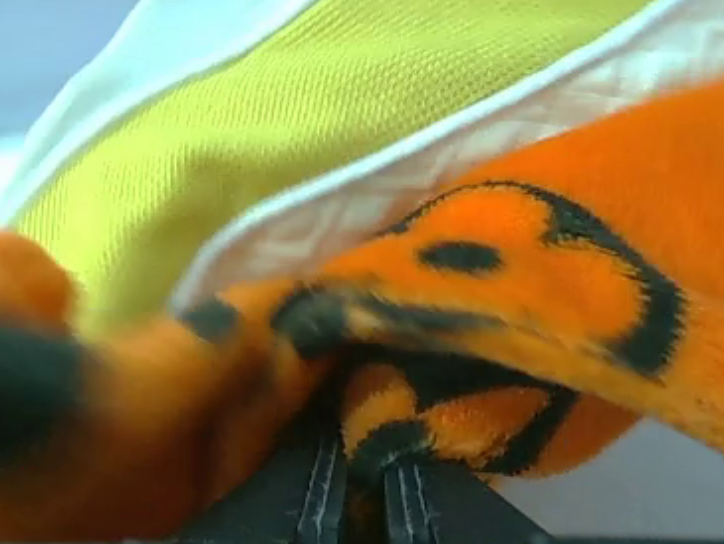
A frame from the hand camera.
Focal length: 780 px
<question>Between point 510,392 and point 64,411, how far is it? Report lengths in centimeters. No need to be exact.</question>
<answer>My estimate is 6 cm.</answer>
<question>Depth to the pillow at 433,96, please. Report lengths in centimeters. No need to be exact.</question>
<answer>Around 19 cm.</answer>
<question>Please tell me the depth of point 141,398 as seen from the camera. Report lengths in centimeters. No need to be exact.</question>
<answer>Roughly 11 cm from the viewpoint.</answer>
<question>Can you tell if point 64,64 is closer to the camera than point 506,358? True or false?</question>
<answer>false</answer>
